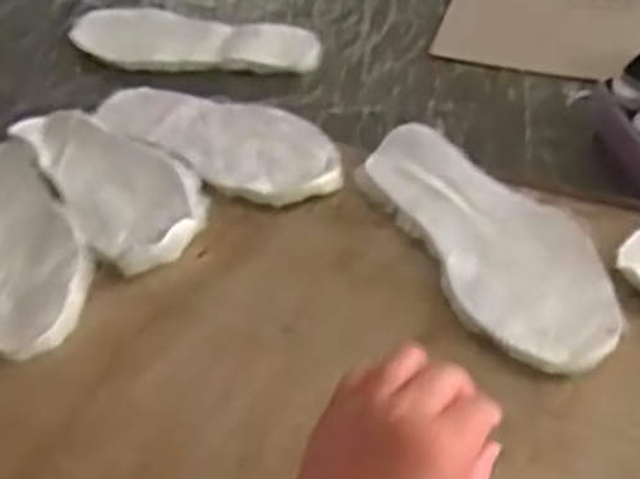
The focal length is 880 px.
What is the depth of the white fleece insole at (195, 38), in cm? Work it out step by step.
Opposite edges: (67, 35), (321, 46)
Real size ~ 27.4 cm
Apparent size = sqrt((321 - 67)**2 + (46 - 35)**2) = 254 px
Depth = focal length * real size / apparent size = 880 * 27.4 / 254 = 94.9 cm
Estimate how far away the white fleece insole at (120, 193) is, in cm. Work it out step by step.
Opposite edges: (60, 110), (172, 261)
Real size ~ 16.5 cm
Apparent size = sqrt((172 - 60)**2 + (261 - 110)**2) = 188 px
Depth = focal length * real size / apparent size = 880 * 16.5 / 188 = 77.2 cm
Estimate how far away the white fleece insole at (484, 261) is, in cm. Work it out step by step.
Opposite edges: (361, 165), (619, 339)
Real size ~ 22.6 cm
Apparent size = sqrt((619 - 361)**2 + (339 - 165)**2) = 311 px
Depth = focal length * real size / apparent size = 880 * 22.6 / 311 = 63.9 cm
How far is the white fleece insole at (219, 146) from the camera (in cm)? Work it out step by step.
Opposite edges: (95, 110), (342, 177)
Real size ~ 23.2 cm
Apparent size = sqrt((342 - 95)**2 + (177 - 110)**2) = 256 px
Depth = focal length * real size / apparent size = 880 * 23.2 / 256 = 79.8 cm
